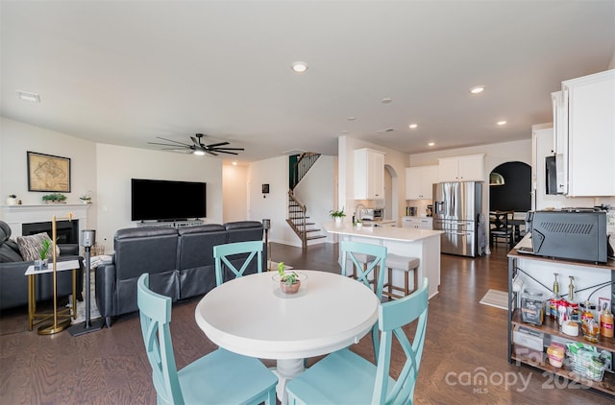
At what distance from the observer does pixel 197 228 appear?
337 cm

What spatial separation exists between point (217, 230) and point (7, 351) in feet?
6.95

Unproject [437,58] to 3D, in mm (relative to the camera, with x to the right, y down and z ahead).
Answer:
(1217, -1352, 2408)

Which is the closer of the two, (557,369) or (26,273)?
(557,369)

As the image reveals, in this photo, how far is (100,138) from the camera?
5602 mm

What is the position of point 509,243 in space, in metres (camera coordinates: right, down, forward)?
(5.19, 1.05, 6.61)

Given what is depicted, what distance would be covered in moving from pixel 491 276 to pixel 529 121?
109 inches

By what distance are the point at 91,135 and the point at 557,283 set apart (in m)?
7.58

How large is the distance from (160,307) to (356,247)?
1.65m

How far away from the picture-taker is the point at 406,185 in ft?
24.1

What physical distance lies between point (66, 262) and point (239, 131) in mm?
3348

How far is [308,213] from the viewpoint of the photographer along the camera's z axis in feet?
28.2

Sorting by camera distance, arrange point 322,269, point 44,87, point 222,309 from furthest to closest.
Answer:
point 322,269, point 44,87, point 222,309

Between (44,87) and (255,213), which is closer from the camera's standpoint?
(44,87)

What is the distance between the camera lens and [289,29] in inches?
78.3

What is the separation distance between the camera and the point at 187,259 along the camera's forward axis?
3.27 m

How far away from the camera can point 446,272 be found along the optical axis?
15.6 ft

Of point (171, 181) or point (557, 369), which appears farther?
point (171, 181)

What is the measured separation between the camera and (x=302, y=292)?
1673 millimetres

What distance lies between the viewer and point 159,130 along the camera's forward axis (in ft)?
16.2

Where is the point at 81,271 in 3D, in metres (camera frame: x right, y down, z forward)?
(-2.97, 0.90, 3.38)

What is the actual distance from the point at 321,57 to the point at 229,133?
3.36 metres

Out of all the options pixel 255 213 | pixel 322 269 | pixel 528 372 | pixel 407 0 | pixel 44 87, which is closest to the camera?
pixel 407 0
